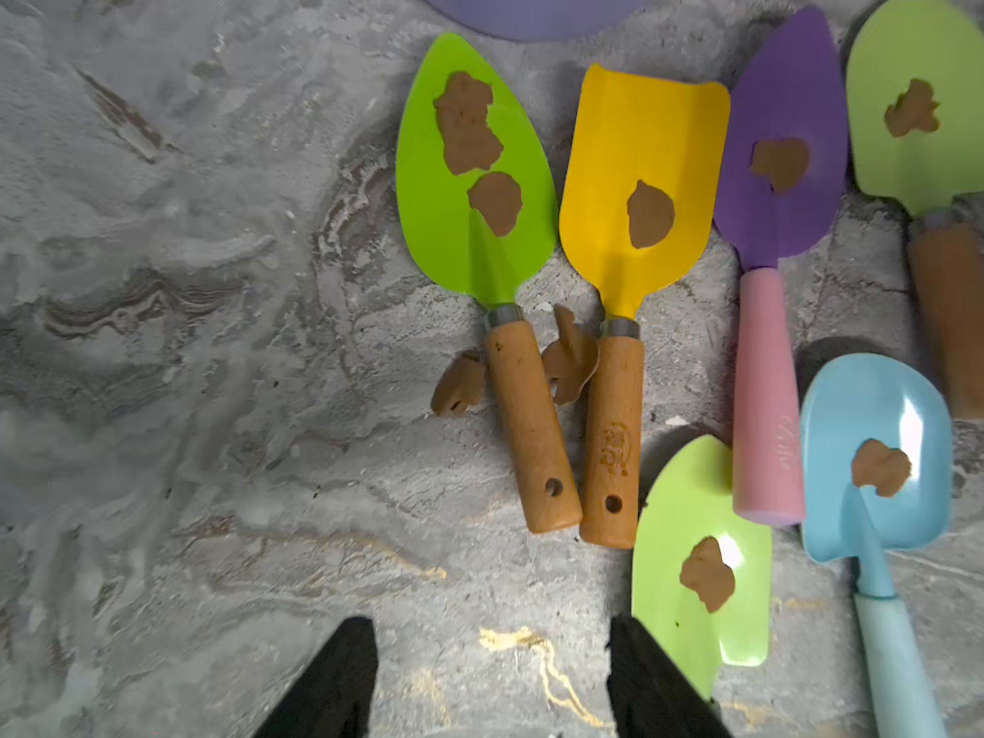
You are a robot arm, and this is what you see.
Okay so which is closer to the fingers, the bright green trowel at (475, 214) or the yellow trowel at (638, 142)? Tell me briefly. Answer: Should be the bright green trowel.
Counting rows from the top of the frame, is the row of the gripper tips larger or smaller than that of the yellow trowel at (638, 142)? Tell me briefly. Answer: The row number is larger for the gripper tips.
